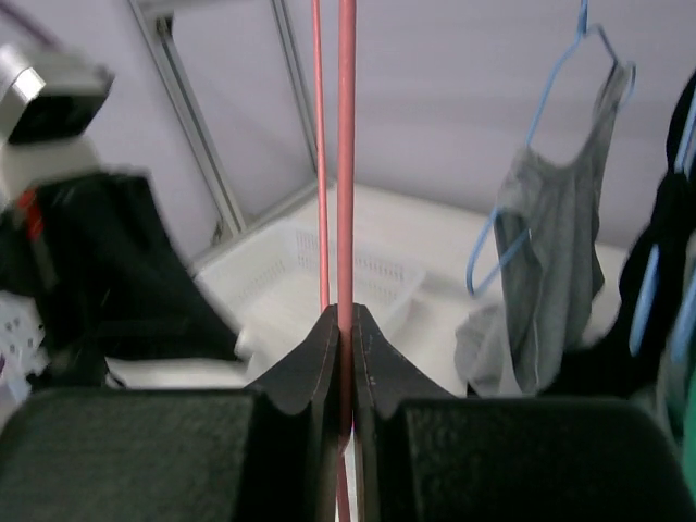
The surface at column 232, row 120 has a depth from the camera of 37.7 in.
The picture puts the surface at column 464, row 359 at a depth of 23.6 in.
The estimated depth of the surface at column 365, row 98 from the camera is 37.6 in.
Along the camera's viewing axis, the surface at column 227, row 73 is 36.1 in out.
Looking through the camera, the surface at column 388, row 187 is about 41.6 in away.
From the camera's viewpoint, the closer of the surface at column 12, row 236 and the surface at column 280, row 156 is the surface at column 12, row 236.
